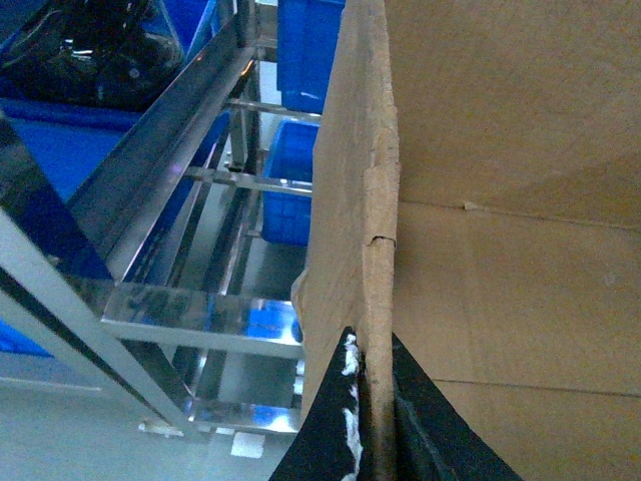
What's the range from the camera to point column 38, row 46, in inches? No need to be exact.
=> approx. 25 inches
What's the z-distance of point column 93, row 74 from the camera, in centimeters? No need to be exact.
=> approx. 68 centimeters
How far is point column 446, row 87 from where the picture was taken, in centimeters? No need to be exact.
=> approx. 24 centimeters
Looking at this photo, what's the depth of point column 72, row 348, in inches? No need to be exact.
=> approx. 16 inches
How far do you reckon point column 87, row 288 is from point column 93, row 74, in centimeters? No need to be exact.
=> approx. 54 centimeters
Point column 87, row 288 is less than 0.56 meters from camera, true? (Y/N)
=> Y
